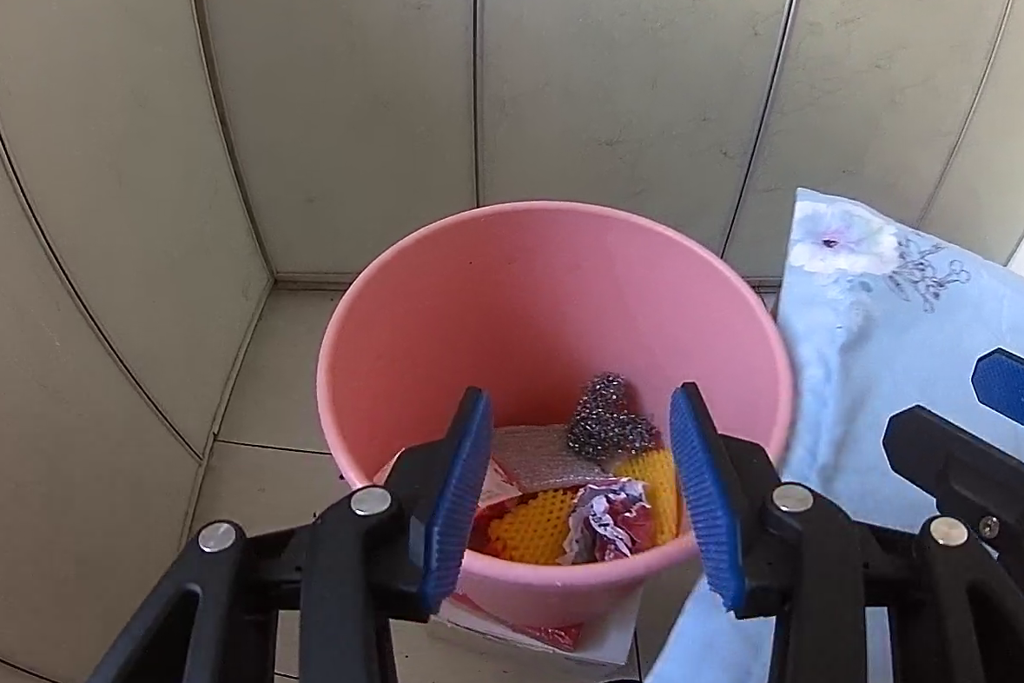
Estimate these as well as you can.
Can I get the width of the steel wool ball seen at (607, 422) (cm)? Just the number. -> 5.9
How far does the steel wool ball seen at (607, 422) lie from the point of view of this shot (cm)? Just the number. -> 38.2
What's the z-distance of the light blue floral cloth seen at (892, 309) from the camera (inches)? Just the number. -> 11.8
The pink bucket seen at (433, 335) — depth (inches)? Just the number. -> 12.6
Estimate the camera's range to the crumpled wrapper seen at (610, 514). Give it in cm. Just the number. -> 31.3
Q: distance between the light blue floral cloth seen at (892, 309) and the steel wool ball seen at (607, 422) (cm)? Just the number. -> 21.5
